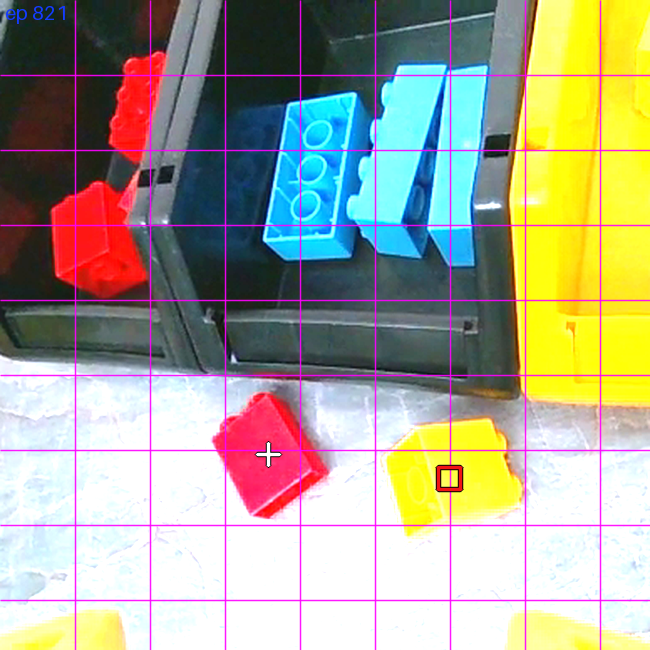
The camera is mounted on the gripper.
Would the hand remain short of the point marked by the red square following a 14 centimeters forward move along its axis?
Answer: no
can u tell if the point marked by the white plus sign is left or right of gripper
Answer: left
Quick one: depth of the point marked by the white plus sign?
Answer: 25.4 centimeters
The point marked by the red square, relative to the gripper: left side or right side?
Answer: right
